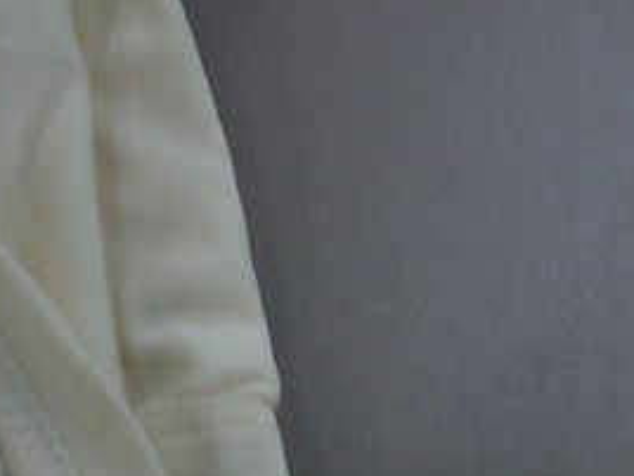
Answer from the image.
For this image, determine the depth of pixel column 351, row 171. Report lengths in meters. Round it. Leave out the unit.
0.23
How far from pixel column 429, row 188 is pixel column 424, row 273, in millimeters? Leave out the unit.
19
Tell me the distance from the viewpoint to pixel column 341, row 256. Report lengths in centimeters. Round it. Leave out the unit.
22
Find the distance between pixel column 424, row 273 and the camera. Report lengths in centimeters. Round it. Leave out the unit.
22
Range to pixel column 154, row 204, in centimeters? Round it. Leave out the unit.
21
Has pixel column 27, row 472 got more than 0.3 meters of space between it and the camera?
no
